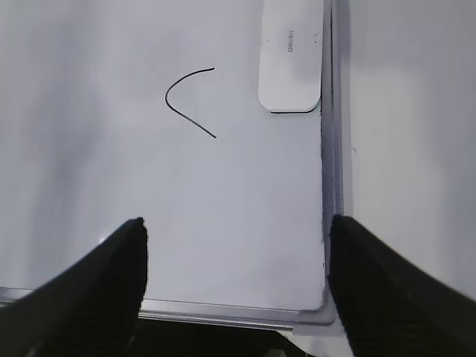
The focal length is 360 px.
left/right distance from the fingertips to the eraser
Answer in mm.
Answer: 62 to the right
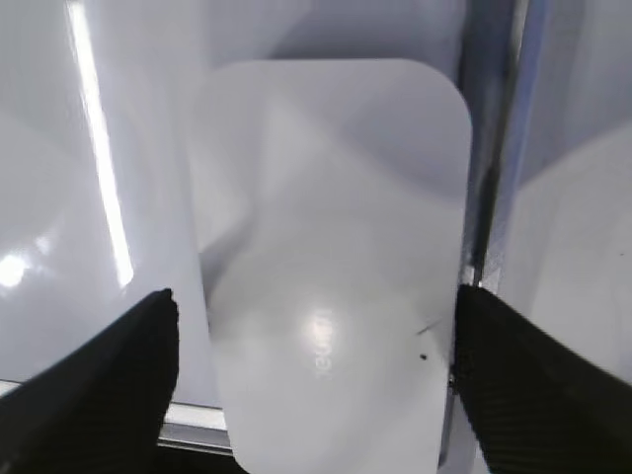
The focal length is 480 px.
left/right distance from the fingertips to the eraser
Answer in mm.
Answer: 5 to the right
